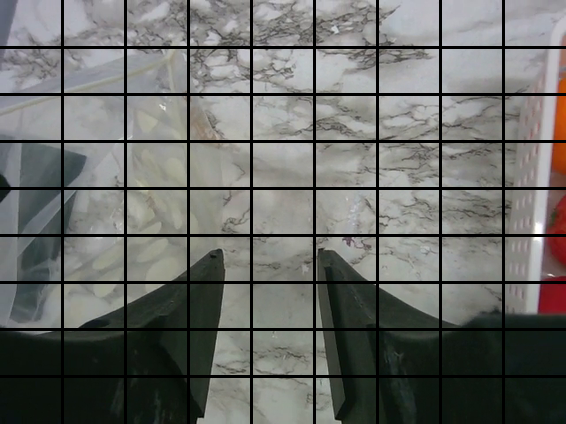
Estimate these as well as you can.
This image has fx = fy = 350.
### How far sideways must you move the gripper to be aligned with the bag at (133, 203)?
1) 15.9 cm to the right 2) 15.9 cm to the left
2) 15.9 cm to the left

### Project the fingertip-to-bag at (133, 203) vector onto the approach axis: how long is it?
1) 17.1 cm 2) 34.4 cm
1) 17.1 cm

